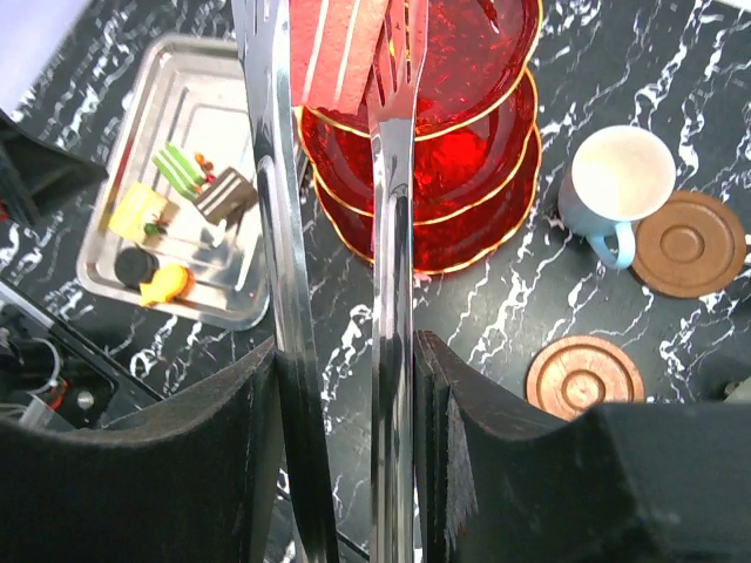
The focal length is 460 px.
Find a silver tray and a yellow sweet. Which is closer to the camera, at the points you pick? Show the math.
Silver tray: at (189, 104), depth ~ 58.8 cm
Yellow sweet: at (168, 282), depth ~ 53.4 cm
Compare the depths: 53.4 < 58.8
Answer: yellow sweet
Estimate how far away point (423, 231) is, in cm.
50.9
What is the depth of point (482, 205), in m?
0.495
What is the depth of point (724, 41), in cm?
48.8
